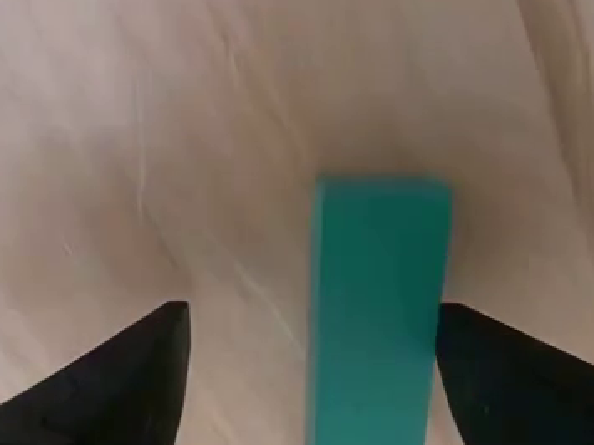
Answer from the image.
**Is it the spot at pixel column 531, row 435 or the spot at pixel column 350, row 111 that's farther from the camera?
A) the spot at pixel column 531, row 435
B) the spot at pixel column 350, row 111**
B

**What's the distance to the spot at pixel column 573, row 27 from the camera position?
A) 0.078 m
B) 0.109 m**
B

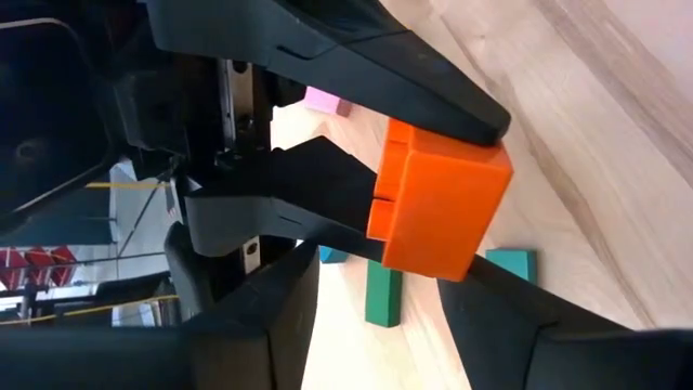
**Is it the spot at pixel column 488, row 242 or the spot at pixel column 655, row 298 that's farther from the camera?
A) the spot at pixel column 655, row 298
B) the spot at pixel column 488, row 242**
B

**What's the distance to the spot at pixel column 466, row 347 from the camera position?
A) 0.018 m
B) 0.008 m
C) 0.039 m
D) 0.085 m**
D

